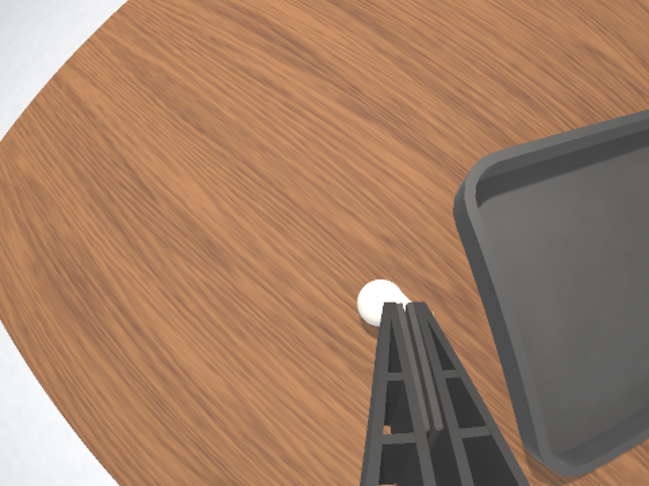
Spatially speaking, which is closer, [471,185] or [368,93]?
[471,185]

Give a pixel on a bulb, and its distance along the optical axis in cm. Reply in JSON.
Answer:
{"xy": [376, 297], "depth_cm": 26.6}

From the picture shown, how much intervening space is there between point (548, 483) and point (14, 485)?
5.612ft

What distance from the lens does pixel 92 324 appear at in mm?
313

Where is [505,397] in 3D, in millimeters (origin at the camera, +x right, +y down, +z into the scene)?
(134, 114, 273)

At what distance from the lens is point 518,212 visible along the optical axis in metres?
0.295

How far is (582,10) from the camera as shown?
33.1cm

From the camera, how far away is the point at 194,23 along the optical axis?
0.364m

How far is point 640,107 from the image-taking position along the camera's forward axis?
0.305 meters

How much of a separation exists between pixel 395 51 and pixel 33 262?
0.390 metres

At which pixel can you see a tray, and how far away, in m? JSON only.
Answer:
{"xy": [613, 276], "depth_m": 0.278}

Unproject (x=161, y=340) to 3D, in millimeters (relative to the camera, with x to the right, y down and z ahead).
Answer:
(-129, 78, 305)

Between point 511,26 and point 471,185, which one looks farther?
point 511,26

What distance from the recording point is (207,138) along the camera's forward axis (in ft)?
1.098

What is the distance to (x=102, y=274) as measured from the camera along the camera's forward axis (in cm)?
32.0

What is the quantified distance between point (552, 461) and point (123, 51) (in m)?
0.523

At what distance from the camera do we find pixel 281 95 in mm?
336

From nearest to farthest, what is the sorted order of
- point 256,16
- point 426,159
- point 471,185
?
point 471,185 < point 426,159 < point 256,16

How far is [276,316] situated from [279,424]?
0.267ft
